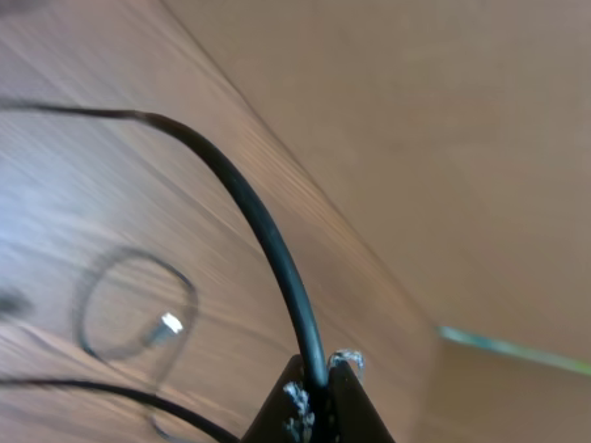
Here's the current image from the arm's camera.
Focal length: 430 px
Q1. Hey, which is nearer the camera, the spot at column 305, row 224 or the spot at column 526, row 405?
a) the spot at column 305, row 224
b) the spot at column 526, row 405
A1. a) the spot at column 305, row 224

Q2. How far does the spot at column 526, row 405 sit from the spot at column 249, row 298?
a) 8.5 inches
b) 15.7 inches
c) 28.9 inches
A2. c) 28.9 inches

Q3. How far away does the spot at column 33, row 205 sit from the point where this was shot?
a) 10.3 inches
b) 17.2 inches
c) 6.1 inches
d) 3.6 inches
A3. b) 17.2 inches

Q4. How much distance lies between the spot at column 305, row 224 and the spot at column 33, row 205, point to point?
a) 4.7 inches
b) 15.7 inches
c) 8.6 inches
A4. b) 15.7 inches

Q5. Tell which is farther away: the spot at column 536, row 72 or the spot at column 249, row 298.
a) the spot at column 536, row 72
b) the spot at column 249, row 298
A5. b) the spot at column 249, row 298

